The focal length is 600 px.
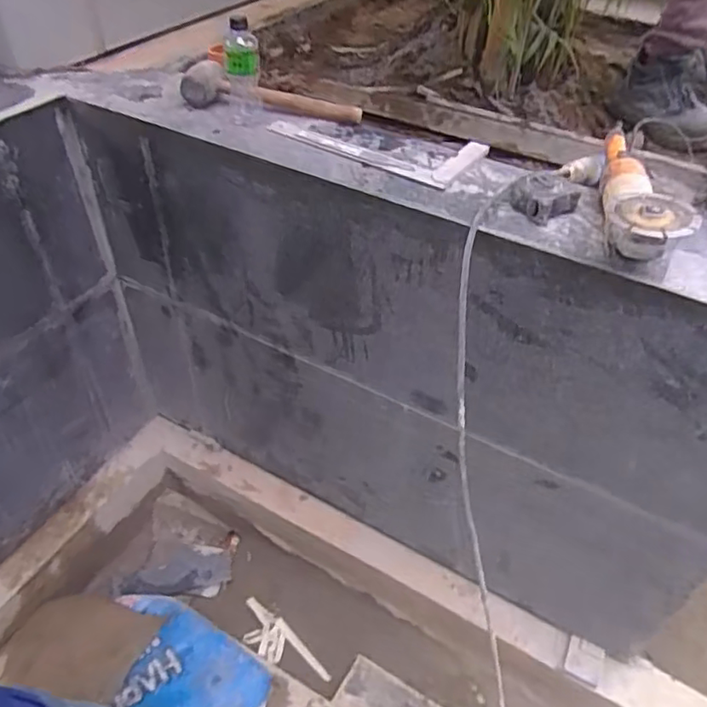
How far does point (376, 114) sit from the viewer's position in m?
1.352

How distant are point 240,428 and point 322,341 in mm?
519

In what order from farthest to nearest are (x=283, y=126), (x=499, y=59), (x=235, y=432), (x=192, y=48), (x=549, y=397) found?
(x=235, y=432), (x=192, y=48), (x=499, y=59), (x=283, y=126), (x=549, y=397)

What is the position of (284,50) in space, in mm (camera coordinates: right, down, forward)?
(-189, -836, 1650)

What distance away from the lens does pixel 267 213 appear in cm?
106.9

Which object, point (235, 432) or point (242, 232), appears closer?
point (242, 232)

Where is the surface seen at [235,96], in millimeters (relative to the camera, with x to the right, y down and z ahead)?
(-221, -482, 1123)

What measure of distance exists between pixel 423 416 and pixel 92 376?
865 millimetres

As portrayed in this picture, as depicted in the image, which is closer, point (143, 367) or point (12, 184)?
point (12, 184)

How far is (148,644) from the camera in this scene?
4.338 feet

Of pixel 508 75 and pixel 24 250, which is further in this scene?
pixel 508 75

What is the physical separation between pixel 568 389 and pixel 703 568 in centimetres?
40.2

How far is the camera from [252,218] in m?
1.096

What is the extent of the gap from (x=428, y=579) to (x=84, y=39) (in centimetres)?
155.8

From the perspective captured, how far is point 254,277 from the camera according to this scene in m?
1.198

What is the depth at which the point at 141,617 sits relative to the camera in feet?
4.543

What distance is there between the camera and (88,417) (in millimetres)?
1534

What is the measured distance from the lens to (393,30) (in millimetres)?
1811

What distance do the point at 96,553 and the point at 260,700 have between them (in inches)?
23.38

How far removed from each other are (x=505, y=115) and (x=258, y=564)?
4.310 feet

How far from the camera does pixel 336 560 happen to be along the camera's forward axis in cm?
159.0

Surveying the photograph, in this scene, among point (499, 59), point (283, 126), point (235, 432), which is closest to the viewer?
point (283, 126)

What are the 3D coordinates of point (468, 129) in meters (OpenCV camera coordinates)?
(0.245, -0.479, 1.281)
